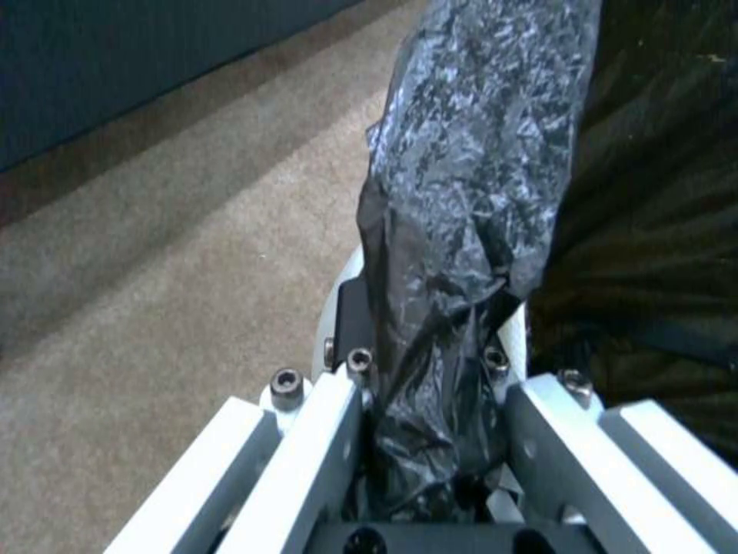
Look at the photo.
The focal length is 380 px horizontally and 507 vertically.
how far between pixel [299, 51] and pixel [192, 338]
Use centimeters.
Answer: 48.5 centimeters
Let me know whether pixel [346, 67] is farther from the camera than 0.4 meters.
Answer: Yes
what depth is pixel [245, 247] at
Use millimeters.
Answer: 525 millimeters
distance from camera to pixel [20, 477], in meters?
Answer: 0.359 meters
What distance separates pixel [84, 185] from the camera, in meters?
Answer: 0.497 meters
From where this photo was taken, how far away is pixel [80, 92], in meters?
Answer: 0.298 meters
